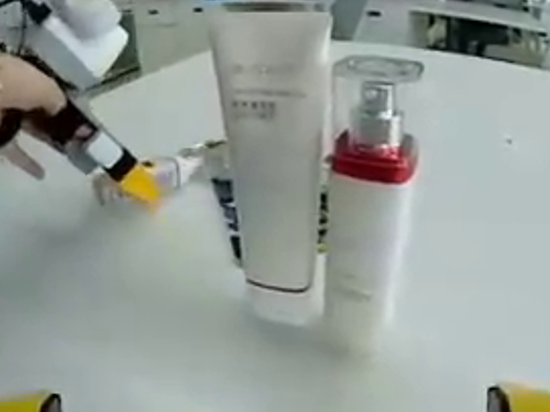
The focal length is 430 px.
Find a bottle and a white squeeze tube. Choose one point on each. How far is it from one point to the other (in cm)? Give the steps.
Bottle: at (376, 155), depth ≈ 18.5 cm
White squeeze tube: at (268, 45), depth ≈ 19.0 cm
Gap in the image plane ≈ 7.1 cm
Depth gap = 19.0 - 18.5 = 0.5 cm
Straight-line distance = √(gap in the image plane² + depth gap²) = √(7.1² + 0.5²) = 7.1 cm
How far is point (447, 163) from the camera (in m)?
0.46
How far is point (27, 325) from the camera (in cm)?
27.2
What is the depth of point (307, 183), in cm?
21.9
